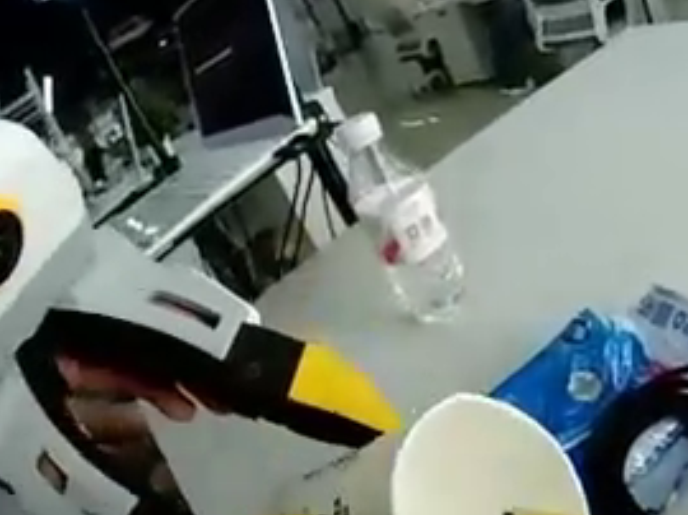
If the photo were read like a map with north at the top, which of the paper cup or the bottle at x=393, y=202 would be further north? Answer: The bottle
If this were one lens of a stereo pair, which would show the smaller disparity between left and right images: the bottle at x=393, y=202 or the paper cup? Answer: The bottle
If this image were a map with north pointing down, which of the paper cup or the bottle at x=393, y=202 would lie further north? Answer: The paper cup
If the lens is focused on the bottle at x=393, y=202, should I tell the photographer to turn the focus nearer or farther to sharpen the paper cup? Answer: Nearer
